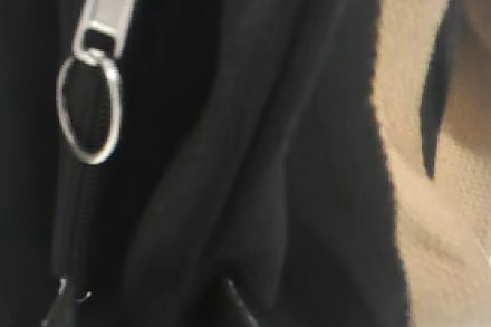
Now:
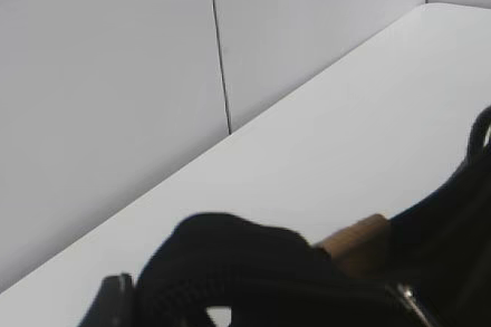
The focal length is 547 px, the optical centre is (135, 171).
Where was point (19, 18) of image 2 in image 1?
out of view
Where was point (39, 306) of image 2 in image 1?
out of view
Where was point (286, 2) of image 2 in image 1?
out of view
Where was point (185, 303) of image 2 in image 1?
on the gripper
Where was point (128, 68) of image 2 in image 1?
out of view
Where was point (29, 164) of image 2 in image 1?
out of view
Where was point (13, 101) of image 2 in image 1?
out of view
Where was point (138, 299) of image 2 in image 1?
on the gripper
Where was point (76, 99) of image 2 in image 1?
out of view
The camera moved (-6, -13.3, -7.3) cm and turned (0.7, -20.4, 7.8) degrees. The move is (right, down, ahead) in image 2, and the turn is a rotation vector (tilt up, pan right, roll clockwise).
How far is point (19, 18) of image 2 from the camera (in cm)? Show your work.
Same point in image 1: out of view, so can't triangulate
Depth by eye ≈ 43.2 cm
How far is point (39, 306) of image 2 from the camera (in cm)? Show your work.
Same point in image 1: out of view, so can't triangulate
Depth by eye ≈ 45.5 cm
